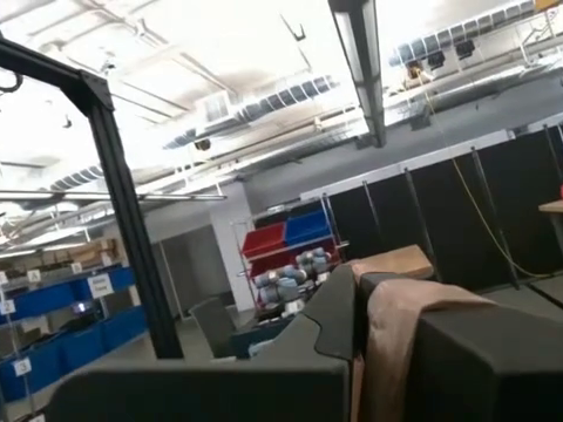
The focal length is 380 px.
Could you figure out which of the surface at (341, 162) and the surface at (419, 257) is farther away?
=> the surface at (341, 162)
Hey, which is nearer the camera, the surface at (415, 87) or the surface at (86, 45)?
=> the surface at (86, 45)
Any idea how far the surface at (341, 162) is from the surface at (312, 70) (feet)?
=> about 5.2 feet
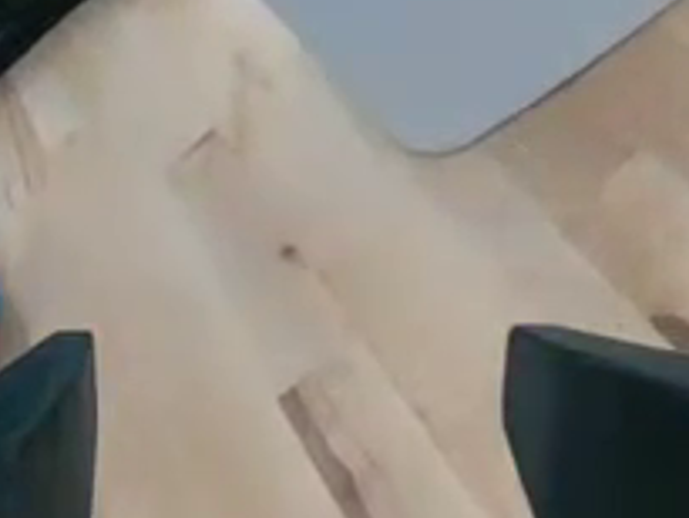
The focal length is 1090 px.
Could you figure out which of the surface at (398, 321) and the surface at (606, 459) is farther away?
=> the surface at (398, 321)
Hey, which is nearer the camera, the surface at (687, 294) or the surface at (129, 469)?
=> the surface at (687, 294)
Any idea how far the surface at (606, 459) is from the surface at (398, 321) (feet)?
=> about 1.2 feet
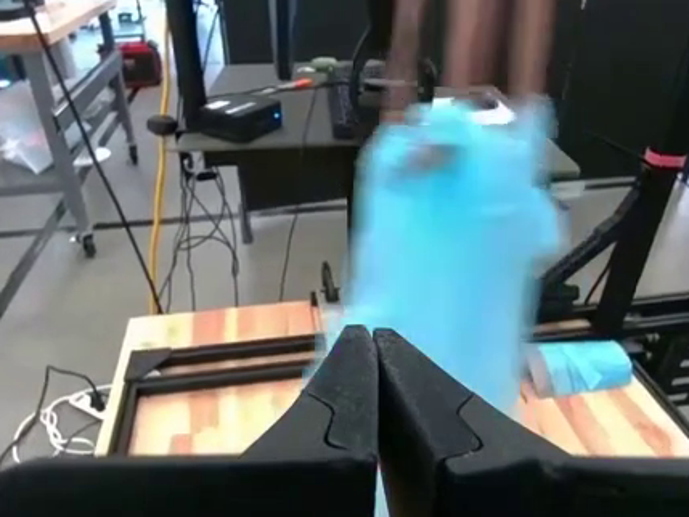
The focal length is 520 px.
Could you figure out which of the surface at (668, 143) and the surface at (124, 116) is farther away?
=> the surface at (124, 116)
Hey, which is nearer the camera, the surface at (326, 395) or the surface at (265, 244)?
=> the surface at (326, 395)
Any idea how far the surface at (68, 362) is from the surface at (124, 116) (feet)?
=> about 6.1 feet
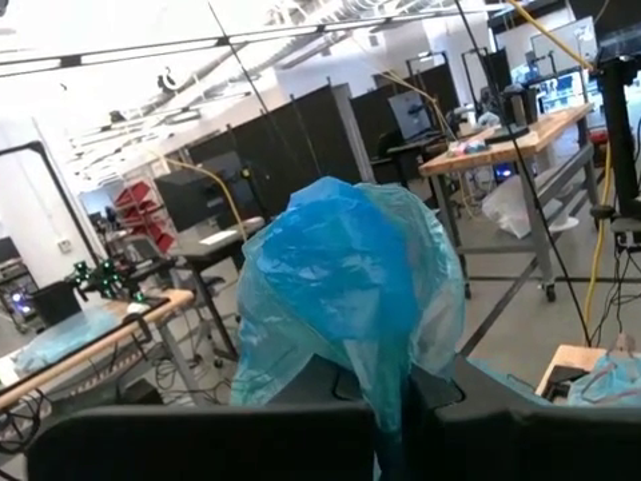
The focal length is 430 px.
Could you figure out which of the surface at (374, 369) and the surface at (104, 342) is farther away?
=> the surface at (104, 342)
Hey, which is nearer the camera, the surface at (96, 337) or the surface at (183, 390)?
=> the surface at (96, 337)
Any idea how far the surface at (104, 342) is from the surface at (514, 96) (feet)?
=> about 9.4 feet
